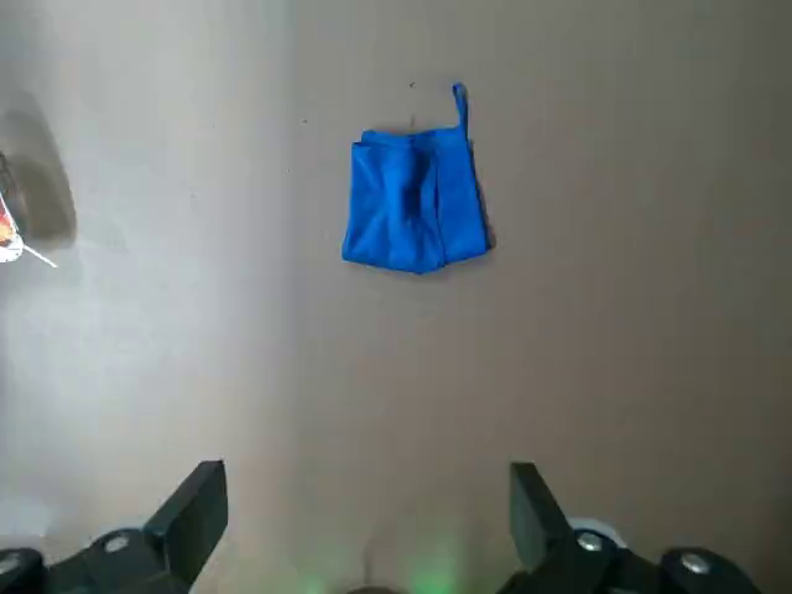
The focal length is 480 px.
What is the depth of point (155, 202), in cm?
54.4
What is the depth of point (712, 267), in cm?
56.1
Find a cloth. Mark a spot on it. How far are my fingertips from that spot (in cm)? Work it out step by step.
Where the fingertips would meet: pixel (371, 467), depth ≈ 15.6 cm
Cloth: pixel (416, 217), depth ≈ 53.3 cm
Forward = object depth − fingertip depth = 53.3 − 15.6 = 37.7 cm
Right of the fingertips ≈ 2.9 cm
Down from the fingertips ≈ -14.6 cm
Total distance = √(forward² + right² + down²) = √(37.7² + 2.9² + (-14.6)²) = 40.5 cm
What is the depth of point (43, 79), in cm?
51.2
